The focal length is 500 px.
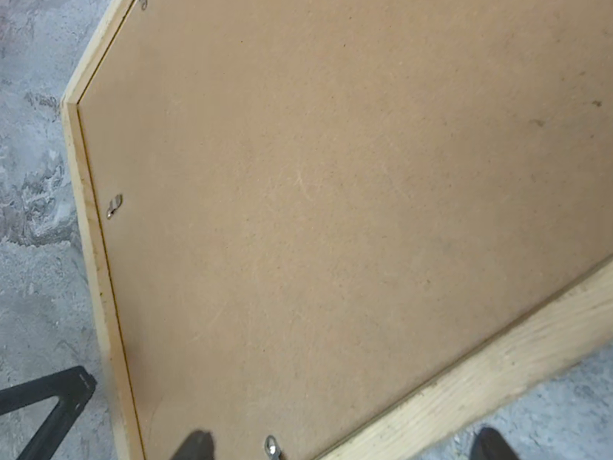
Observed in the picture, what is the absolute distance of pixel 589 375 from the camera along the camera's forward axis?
0.145m

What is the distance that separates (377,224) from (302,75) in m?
0.078

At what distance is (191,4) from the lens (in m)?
0.295

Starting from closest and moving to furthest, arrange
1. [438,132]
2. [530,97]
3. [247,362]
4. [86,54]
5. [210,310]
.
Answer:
[530,97] < [438,132] < [247,362] < [210,310] < [86,54]

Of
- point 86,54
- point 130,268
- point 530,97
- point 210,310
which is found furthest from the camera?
point 86,54

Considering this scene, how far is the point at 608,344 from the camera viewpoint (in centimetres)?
14.1

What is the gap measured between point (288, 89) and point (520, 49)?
0.358 feet

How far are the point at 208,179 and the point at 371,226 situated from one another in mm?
114

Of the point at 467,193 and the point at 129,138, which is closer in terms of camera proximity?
the point at 467,193

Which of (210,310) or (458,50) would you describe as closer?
(458,50)

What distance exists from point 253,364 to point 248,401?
15 mm

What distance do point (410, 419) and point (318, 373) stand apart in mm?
45

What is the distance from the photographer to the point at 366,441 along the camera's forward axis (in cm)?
18.6

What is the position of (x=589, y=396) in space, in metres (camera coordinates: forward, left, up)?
(0.144, -0.083, -0.045)

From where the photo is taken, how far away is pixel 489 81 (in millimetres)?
156

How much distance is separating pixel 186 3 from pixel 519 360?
0.263m

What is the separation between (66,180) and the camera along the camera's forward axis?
441 mm

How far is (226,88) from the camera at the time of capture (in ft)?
0.858

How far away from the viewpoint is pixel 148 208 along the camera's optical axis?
1.030 ft

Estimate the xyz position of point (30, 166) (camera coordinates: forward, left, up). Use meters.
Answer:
(0.511, 0.272, 0.063)

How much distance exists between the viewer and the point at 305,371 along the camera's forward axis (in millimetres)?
211

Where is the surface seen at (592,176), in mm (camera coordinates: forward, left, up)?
(134, -81, 14)
